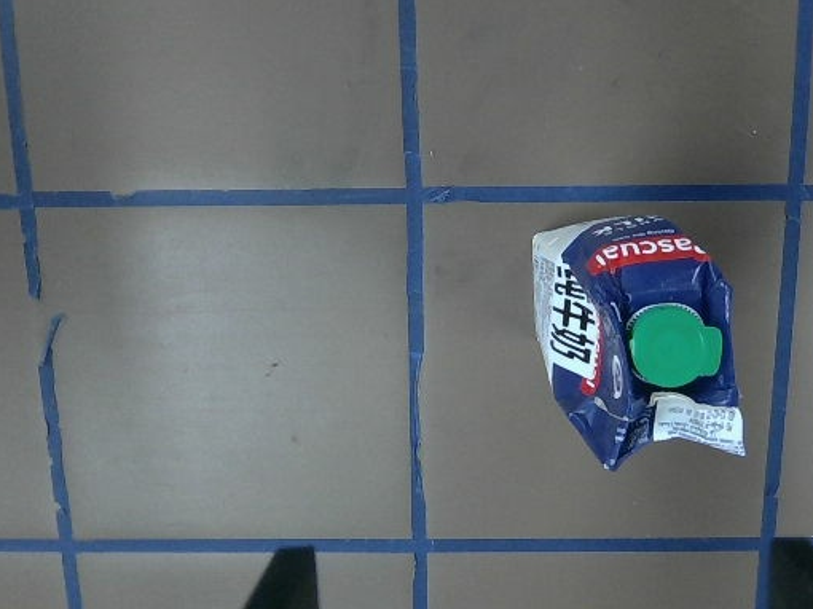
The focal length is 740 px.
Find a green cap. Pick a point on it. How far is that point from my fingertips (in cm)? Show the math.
Where the fingertips would meet: pixel (539, 564), depth ≈ 16.0 cm
Green cap: pixel (676, 351), depth ≈ 28.4 cm
Ahead = object depth - fingertip depth = 28.4 - 16.0 = 12.4 cm
Right of the fingertips ≈ 6.1 cm
Down from the fingertips ≈ -3.5 cm
Straight-line distance = √(ahead² + right² + down²) = √(12.4² + 6.1² + (-3.5)²) = 14.3 cm
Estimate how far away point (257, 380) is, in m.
0.49
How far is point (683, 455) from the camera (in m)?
0.49
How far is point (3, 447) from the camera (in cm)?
49.6
